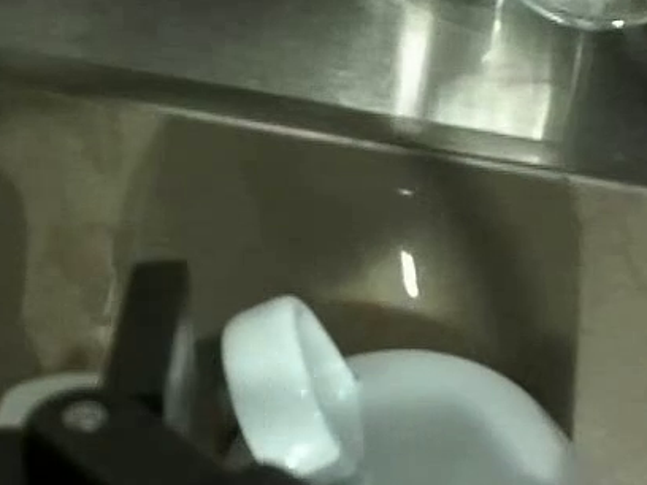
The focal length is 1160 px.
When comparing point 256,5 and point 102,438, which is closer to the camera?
point 102,438

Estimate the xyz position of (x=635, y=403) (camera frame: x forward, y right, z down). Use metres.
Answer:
(0.253, 0.067, 0.034)

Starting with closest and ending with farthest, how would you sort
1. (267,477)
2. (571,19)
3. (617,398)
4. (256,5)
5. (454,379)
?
(267,477) → (454,379) → (617,398) → (571,19) → (256,5)

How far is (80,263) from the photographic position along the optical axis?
236 mm

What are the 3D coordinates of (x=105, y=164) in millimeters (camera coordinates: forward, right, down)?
(229, -43, -16)

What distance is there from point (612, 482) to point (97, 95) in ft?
0.458

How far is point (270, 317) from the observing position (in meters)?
0.185

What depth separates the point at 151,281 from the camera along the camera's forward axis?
14.6 cm

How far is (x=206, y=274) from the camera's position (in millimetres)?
239

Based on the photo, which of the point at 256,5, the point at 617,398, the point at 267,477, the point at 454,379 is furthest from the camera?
the point at 256,5

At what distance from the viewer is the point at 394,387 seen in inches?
8.51

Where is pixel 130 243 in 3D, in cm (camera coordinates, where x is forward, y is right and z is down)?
(23.5, -3.9, 0.0)

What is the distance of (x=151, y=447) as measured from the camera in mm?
110

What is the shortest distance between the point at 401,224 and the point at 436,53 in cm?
16.3

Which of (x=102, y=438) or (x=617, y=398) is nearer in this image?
(x=102, y=438)

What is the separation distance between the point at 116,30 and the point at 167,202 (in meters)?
0.072

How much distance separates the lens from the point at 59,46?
0.845 ft

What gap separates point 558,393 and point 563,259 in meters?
0.031

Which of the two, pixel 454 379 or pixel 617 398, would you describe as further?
pixel 617 398

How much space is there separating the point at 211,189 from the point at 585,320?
0.083 m

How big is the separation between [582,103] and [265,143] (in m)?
0.177

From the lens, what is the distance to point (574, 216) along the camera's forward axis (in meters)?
0.237

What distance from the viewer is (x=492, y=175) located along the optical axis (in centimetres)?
23.3
